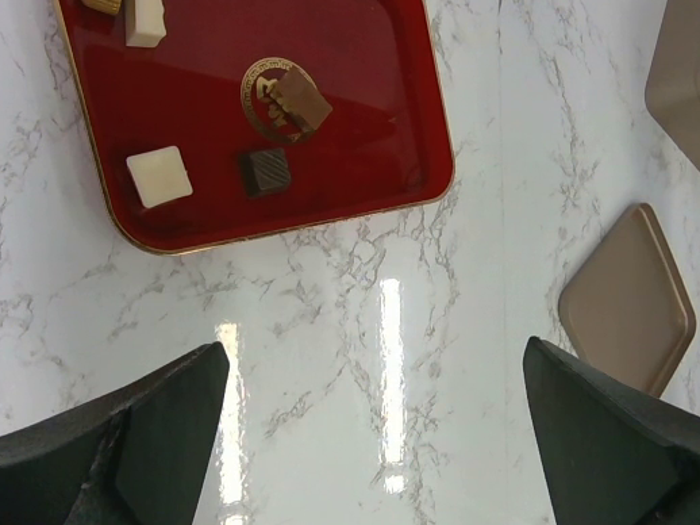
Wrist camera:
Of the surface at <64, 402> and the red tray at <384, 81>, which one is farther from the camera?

The red tray at <384, 81>

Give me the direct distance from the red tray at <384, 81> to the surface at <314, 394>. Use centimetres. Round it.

About 23cm

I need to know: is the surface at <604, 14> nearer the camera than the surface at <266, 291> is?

No

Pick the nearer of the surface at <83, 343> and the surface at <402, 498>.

The surface at <83, 343>

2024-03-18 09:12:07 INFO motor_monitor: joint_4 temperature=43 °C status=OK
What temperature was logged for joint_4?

43 °C

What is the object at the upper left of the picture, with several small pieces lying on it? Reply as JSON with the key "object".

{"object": "red tray"}

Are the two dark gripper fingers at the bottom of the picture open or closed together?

The gripper fingers are open, with a wide gap between them.

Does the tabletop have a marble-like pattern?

Yes, it does.

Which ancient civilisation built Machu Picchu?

Machu Picchu was built by the Inca.

